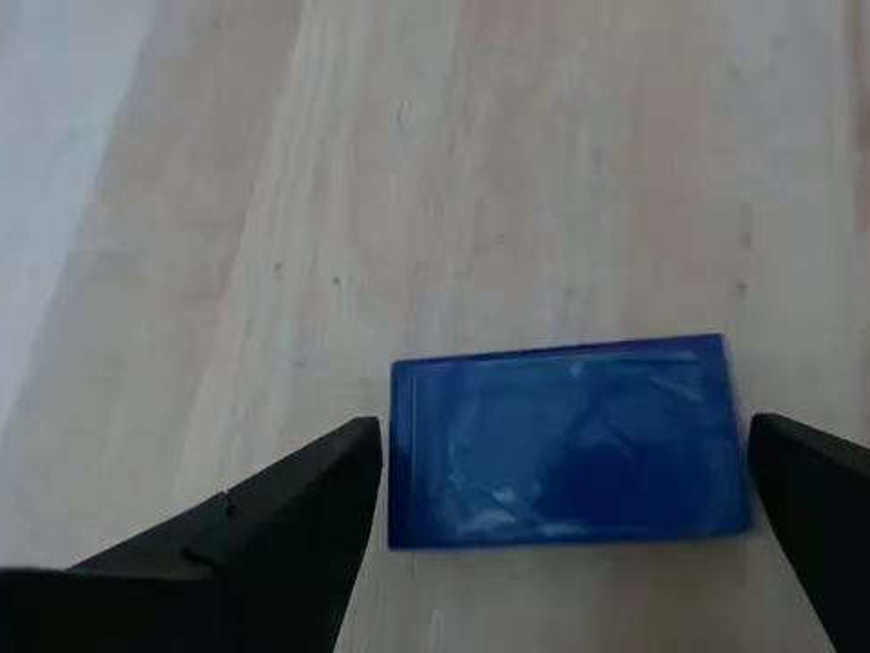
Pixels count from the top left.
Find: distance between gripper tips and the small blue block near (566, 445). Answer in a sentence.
The small blue block near (566, 445) lies roughly 7 mm from the fingertips.
